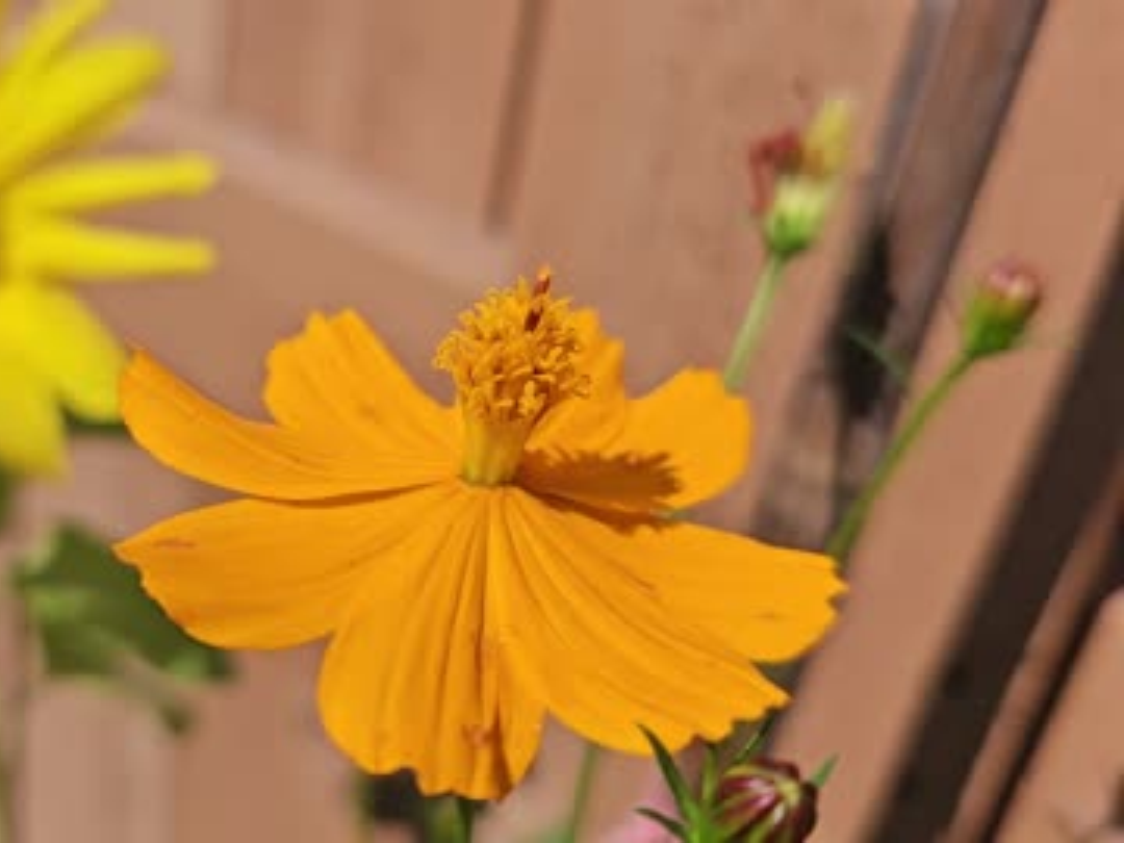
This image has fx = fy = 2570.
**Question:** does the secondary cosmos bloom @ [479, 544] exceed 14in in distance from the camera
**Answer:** no

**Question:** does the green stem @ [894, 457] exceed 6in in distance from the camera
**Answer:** yes

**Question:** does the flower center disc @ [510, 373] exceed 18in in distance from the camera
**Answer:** no

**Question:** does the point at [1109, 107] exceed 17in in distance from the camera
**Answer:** no

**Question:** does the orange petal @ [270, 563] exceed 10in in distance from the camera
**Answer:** no

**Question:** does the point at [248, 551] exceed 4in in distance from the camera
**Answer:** yes

